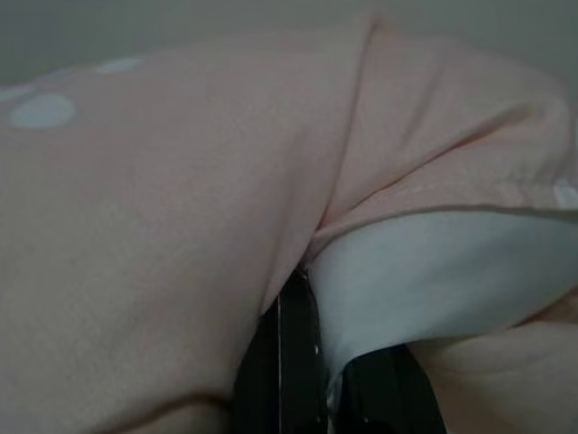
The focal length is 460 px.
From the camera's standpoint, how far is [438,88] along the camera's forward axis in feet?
0.333

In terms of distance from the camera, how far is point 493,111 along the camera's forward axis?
3.87 inches

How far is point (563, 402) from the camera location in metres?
0.102

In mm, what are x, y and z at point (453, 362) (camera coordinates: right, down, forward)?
(33, 29, 93)

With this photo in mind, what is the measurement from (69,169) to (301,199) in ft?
0.131

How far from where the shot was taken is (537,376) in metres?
0.099

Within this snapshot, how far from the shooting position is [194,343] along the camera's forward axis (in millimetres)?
67

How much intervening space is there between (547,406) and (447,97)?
71mm

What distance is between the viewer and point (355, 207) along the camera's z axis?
0.295 feet

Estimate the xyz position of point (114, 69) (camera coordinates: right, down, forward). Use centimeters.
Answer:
(-3.8, -3.2, 10.0)

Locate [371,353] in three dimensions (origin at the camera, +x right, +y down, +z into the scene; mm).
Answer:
(13, 22, 74)

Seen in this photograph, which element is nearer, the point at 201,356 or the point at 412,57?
the point at 201,356

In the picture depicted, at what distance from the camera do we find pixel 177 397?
6.3 cm

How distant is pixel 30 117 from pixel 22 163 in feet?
0.047

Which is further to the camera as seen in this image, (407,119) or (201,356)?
(407,119)

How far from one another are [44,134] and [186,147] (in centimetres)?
2.7

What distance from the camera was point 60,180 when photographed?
0.239ft

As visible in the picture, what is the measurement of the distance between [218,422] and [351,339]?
0.025 m

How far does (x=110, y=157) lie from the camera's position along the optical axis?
0.076 meters
